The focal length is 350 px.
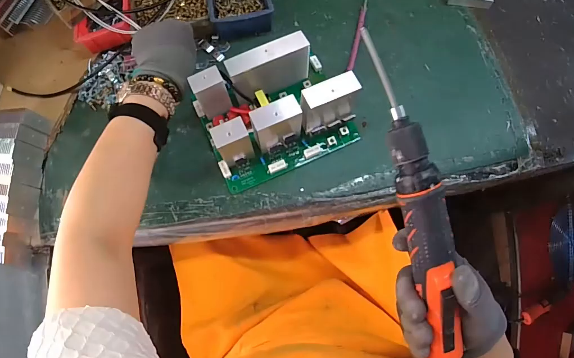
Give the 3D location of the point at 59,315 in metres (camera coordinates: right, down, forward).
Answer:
(-0.158, 0.103, 0.197)

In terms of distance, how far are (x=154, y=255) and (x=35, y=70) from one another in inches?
20.48

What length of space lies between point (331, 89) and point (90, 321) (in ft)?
1.10

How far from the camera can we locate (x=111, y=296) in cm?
26.3

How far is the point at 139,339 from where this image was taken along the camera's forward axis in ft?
0.72

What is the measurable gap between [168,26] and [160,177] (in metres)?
0.21

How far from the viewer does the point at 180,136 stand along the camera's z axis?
466 mm

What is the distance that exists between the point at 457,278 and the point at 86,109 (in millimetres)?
543

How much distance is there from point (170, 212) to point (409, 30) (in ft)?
1.54

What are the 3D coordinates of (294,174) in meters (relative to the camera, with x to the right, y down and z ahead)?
(0.010, -0.006, 0.458)

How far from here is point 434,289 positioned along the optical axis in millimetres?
257

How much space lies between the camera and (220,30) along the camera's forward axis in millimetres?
498

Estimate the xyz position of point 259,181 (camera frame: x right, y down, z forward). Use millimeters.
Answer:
(-36, 3, 452)

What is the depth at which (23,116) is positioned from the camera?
0.40 m

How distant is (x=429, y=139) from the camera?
18.50 inches

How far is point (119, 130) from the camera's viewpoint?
0.33m

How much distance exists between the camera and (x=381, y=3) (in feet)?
1.71
